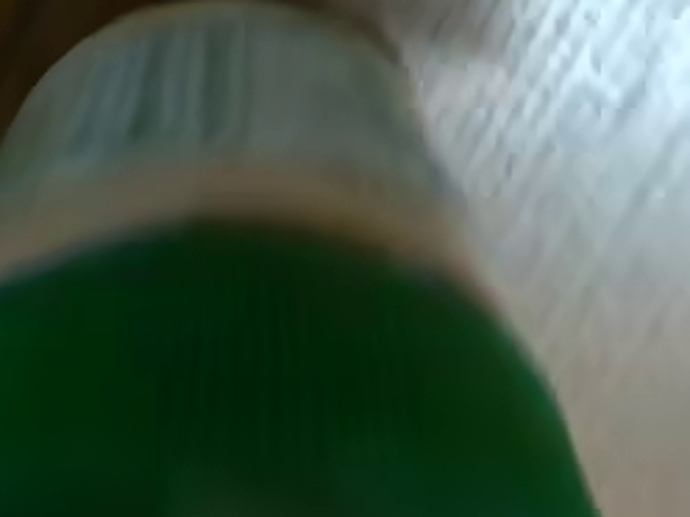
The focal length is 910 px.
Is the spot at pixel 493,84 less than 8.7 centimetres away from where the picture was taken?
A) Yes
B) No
B
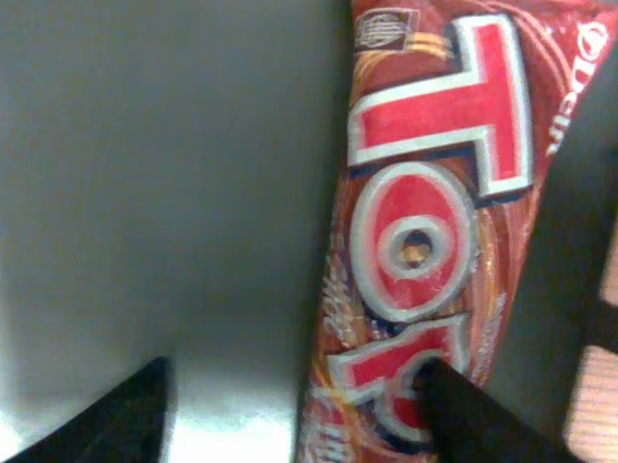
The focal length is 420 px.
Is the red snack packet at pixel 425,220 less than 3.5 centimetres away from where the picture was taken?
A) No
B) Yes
A
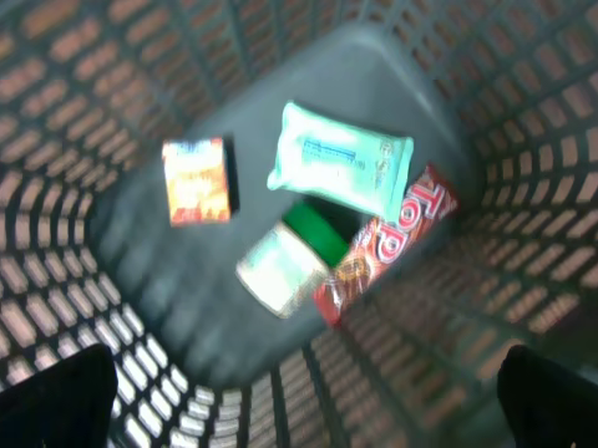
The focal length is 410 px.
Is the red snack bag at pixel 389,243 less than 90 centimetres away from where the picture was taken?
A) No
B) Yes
B
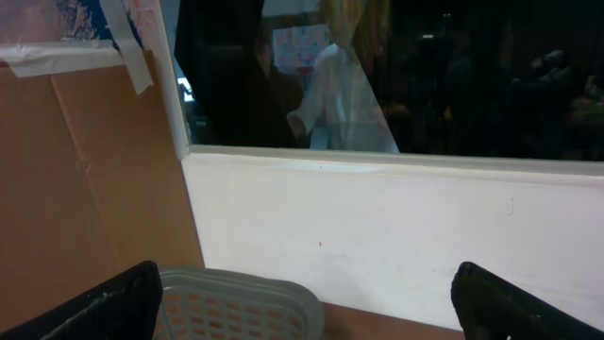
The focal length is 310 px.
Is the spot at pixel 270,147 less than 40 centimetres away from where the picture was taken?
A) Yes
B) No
B
